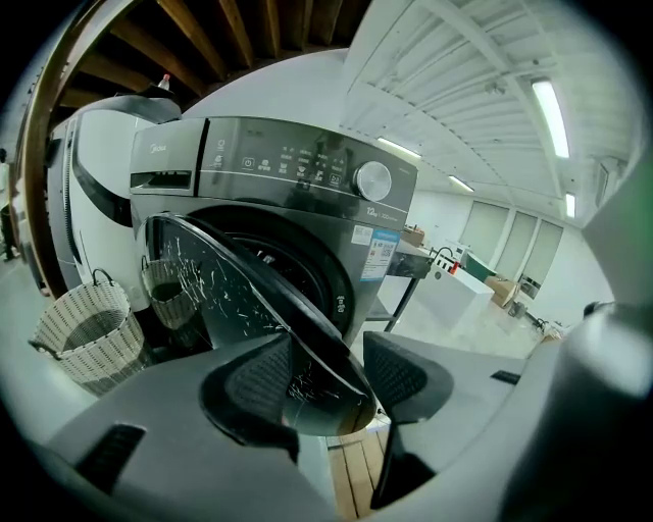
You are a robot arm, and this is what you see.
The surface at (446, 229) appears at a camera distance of 18 feet.
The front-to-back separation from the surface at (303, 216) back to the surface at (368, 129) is 11 feet.
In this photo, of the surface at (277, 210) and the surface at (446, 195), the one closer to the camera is the surface at (277, 210).
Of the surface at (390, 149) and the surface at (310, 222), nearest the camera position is the surface at (310, 222).
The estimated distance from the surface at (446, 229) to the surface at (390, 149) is 13 feet.
